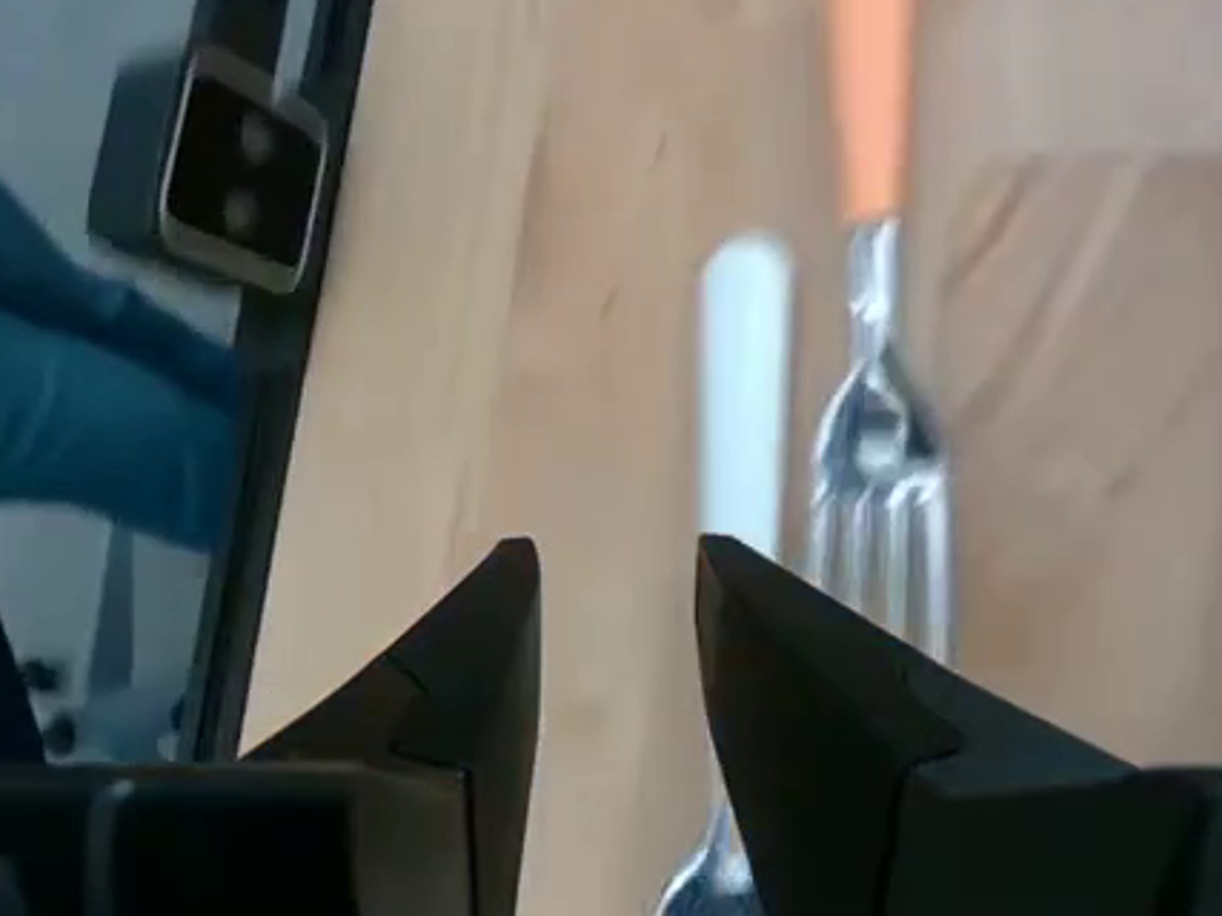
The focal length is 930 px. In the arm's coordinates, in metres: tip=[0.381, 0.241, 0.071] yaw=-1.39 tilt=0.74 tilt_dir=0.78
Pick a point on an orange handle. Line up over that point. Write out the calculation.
Orange handle: at (874, 130)
Spot straight below the gripper: (774, 587)
Gap right in the image ≈ 0.025 m
Gap up in the image ≈ 0.084 m
Image right, in the arm's axes = (cos(yaw), sin(yaw)) = (cos(-1.39), sin(-1.39)) = (0.180, -0.984)
Image up, in the arm's axes = (-sin(yaw), cos(yaw)) = (0.984, 0.180)
Move = gap right × image right + gap up × image up = 0.025 × (0.180, -0.984) + 0.084 × (0.984, 0.180) = (0.087, -0.009) m
Goal = tip + move = (0.381, 0.241) + (0.087, -0.009) = (0.468, 0.232) m
Distance to move = √(0.087² + (-0.009)²) = 0.087 m
Lined up to begin with (within 0.02 m)? 0.087 ≥ 0.02, so no
